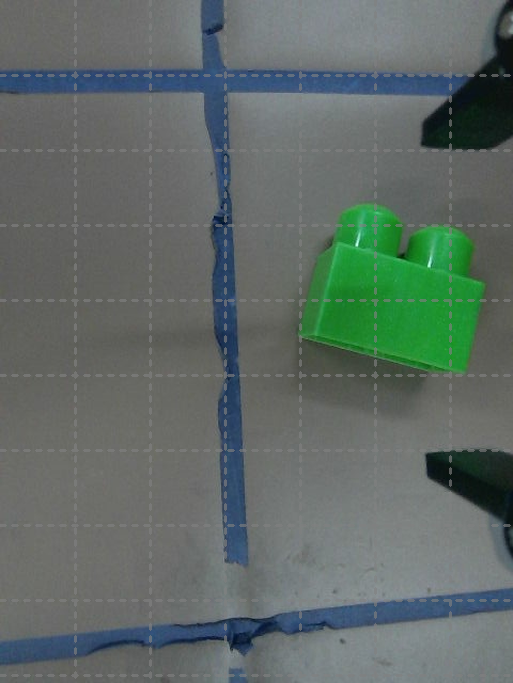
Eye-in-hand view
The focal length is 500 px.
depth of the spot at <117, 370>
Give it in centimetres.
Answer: 21.1 cm
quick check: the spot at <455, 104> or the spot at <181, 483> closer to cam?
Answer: the spot at <455, 104>
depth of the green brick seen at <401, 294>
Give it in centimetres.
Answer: 19.0 cm
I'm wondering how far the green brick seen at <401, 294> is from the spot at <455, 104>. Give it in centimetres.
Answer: 8.0 cm
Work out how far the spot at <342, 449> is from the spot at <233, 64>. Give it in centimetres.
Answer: 17.7 cm
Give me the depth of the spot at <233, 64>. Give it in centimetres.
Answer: 21.8 cm
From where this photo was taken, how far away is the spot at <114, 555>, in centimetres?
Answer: 21.0 cm
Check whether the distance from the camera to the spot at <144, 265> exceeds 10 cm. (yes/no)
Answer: yes
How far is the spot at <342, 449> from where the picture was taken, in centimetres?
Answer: 22.2 cm
